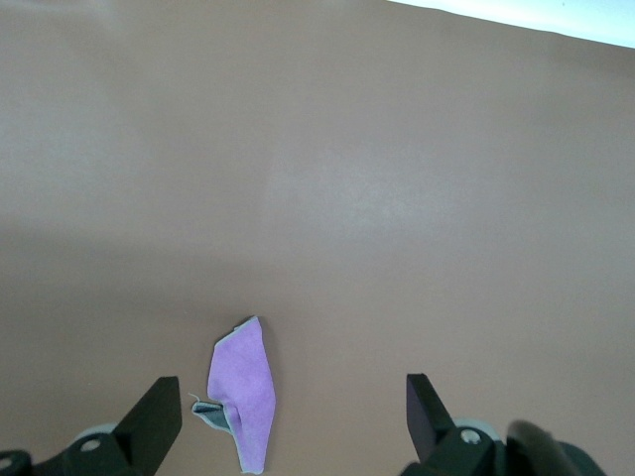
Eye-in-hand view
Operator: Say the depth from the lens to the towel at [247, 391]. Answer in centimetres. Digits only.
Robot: 62.0
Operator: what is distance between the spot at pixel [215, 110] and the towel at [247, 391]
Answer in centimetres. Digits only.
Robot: 45.8
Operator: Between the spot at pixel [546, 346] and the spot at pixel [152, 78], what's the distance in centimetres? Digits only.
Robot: 79.6
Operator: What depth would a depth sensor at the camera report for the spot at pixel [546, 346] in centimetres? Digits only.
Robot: 65.6
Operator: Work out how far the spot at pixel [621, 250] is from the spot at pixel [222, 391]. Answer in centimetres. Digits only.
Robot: 71.3
